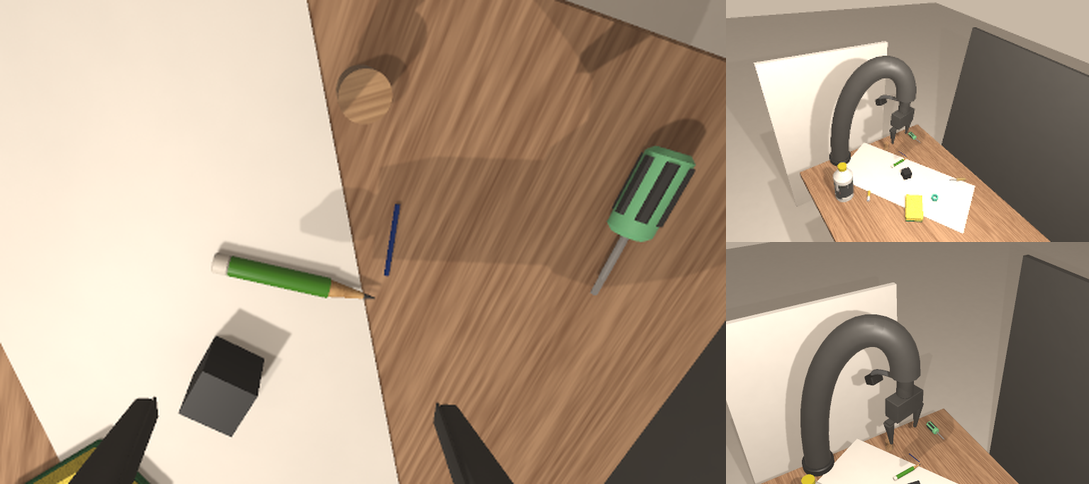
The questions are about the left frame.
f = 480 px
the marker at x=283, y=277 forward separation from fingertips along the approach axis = 4.6 in
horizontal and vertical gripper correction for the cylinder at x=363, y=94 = 1.1 in right, 3.2 in up
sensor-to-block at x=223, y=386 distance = 10.3 in
